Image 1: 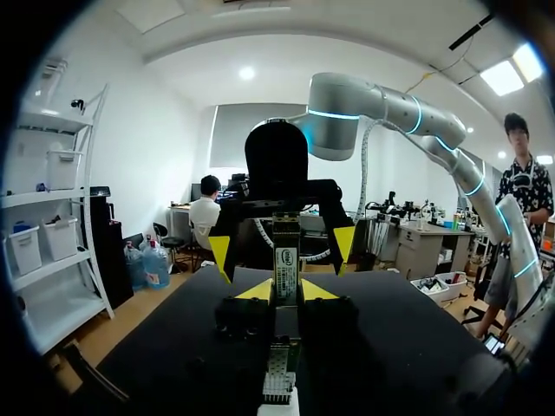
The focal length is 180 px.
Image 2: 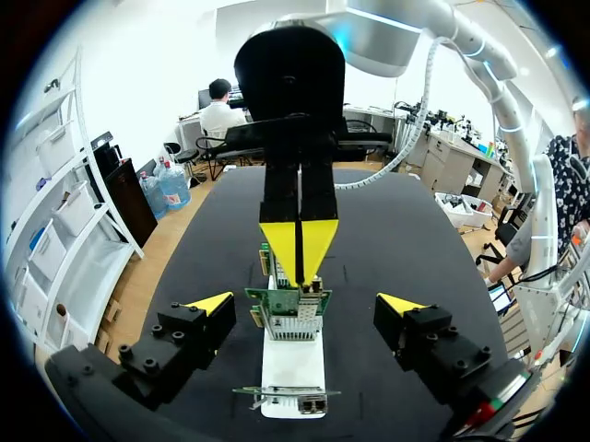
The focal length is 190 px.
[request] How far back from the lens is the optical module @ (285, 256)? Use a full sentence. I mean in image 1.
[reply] The depth of the optical module @ (285, 256) is 0.1 m.
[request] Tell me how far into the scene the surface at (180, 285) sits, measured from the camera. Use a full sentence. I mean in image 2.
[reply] Measured from the camera, the surface at (180, 285) is 0.3 m away.
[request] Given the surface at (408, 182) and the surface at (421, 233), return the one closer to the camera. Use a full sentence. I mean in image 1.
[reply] For the surface at (408, 182) versus the surface at (421, 233), closer to the camera is the surface at (421, 233).
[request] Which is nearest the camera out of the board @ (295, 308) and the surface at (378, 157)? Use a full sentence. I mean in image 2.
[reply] Of the board @ (295, 308) and the surface at (378, 157), the camera is closer to the board @ (295, 308).
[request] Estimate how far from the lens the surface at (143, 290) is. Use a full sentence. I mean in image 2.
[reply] Looking through the camera, the surface at (143, 290) is about 1.0 m away.
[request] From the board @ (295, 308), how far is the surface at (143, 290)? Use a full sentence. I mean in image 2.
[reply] The distance from the board @ (295, 308) to the surface at (143, 290) is 1.4 m.
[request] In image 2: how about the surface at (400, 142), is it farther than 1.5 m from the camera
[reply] yes
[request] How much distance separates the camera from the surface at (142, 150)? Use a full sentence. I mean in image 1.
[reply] The picture puts the surface at (142, 150) at a depth of 1.7 m.
